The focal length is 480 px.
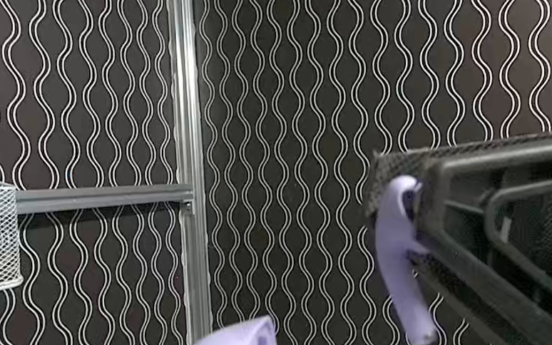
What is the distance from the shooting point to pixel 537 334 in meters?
0.10

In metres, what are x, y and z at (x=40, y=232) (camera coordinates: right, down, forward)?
(-0.347, 0.088, 0.763)

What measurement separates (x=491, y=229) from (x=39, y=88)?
2.637 ft

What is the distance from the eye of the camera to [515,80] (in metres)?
0.71

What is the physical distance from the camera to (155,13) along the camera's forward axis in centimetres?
99.8

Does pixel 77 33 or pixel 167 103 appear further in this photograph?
pixel 167 103

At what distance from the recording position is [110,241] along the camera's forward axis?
34.23 inches

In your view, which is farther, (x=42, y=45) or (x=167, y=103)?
(x=167, y=103)

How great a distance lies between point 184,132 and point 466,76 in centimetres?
56.6

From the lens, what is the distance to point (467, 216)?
0.09 metres

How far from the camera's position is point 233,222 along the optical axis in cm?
100.3

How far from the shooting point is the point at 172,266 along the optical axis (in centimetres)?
99.0

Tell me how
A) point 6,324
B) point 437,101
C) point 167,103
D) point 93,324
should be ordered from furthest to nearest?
point 167,103 → point 93,324 → point 437,101 → point 6,324

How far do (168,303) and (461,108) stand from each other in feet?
2.14

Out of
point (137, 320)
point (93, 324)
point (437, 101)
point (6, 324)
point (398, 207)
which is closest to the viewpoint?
point (398, 207)

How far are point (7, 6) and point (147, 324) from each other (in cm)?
53.2

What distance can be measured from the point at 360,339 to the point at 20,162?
60.8cm

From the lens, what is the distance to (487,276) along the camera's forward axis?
89mm

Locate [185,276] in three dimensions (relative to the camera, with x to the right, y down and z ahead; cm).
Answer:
(-18.3, 20.6, 102.0)

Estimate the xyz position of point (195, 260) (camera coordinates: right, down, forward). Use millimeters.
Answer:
(-164, 176, 1021)

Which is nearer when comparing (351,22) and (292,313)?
(351,22)

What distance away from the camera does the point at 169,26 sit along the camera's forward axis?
1.03m

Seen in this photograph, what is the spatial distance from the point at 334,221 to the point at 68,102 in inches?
18.74
